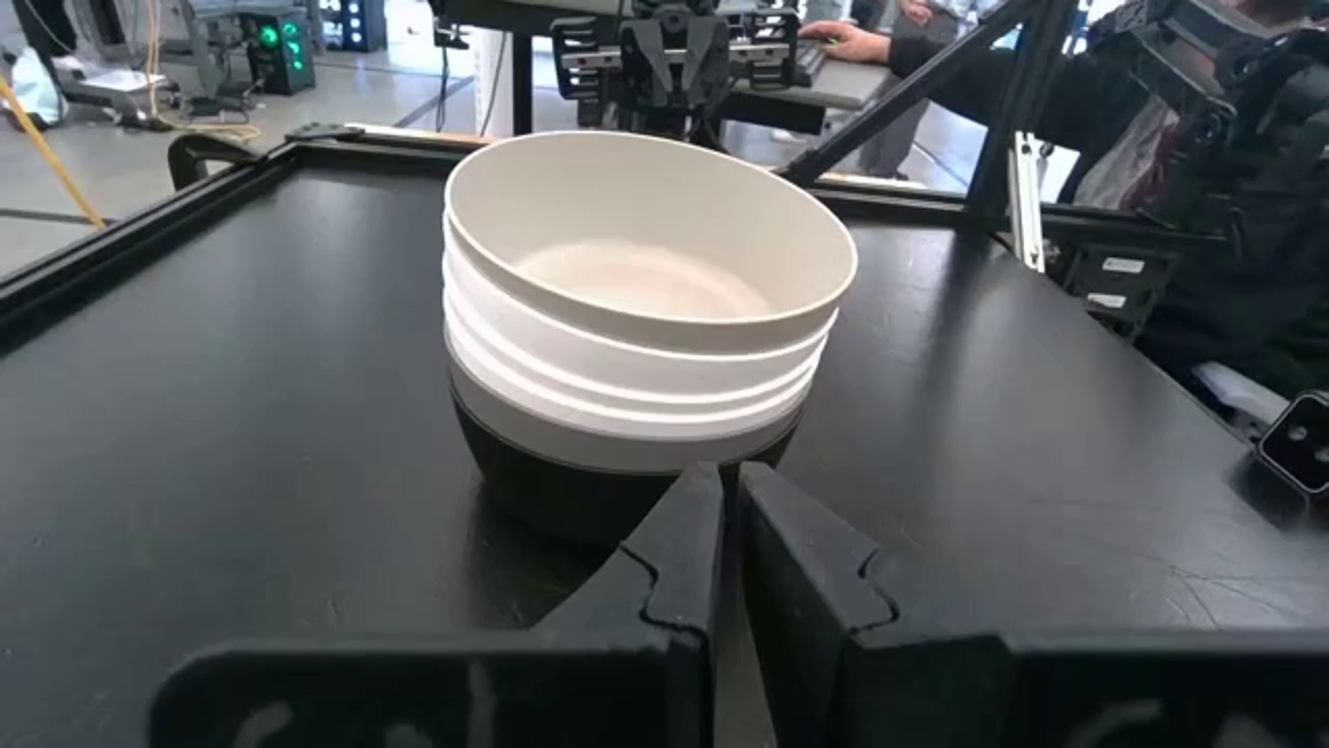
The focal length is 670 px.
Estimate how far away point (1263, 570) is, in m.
0.32
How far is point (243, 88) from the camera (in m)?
4.47
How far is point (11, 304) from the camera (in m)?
0.38
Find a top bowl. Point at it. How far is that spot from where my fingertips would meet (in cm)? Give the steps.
Where the fingertips would meet: pixel (732, 497), depth ≈ 11.0 cm
Top bowl: pixel (634, 231), depth ≈ 34.2 cm
Ahead = object depth - fingertip depth = 34.2 - 11.0 = 23.2 cm
Right of the fingertips ≈ -2.8 cm
Down from the fingertips ≈ -9.5 cm
Distance = sqrt(ahead^2 + right^2 + down^2) = sqrt(23.2^2 + (-2.8)^2 + (-9.5)^2) = 25.2 cm
